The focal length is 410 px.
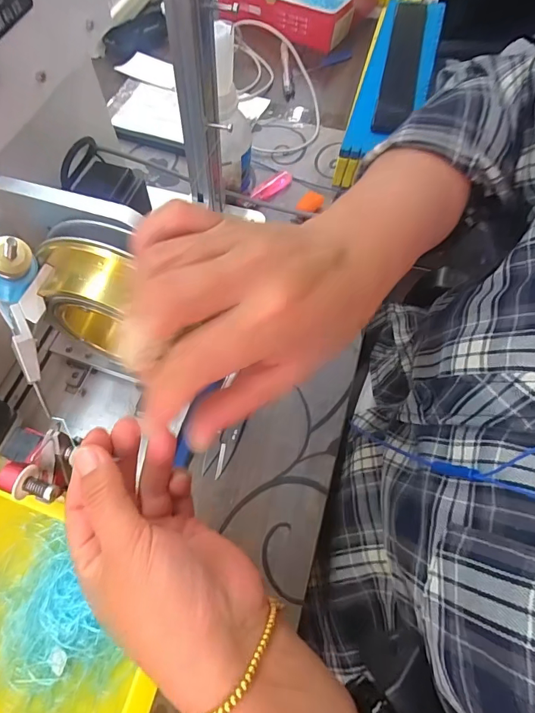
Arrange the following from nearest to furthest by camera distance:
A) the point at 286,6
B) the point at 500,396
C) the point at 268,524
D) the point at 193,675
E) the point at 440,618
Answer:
the point at 193,675 < the point at 440,618 < the point at 500,396 < the point at 268,524 < the point at 286,6

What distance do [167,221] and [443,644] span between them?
225 mm

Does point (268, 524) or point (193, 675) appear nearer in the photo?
point (193, 675)

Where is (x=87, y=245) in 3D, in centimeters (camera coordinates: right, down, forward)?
(-9.8, -6.0, 21.0)

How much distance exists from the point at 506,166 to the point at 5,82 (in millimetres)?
338

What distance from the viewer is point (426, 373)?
29.9cm

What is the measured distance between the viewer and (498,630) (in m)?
0.178

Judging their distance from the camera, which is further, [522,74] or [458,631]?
[522,74]

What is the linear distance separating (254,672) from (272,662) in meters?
0.013

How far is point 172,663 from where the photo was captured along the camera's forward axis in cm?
17.7

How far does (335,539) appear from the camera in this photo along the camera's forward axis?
1.214 ft

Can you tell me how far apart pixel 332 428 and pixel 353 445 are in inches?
0.93

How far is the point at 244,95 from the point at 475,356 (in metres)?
0.515

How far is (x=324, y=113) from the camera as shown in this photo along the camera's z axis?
0.571 m

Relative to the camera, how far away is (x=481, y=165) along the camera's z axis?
0.263 m

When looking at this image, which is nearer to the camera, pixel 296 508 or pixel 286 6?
pixel 296 508

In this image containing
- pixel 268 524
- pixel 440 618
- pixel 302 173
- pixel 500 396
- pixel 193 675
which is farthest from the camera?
pixel 302 173

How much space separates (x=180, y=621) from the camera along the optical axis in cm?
18.0

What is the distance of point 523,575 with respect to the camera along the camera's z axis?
0.183 m

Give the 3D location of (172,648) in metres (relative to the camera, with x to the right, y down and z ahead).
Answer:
(-0.041, 0.122, 0.177)

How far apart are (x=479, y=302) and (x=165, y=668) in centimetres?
25.3

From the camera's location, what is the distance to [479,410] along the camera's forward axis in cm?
24.1

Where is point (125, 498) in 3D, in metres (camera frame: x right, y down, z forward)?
(-0.073, 0.071, 0.206)
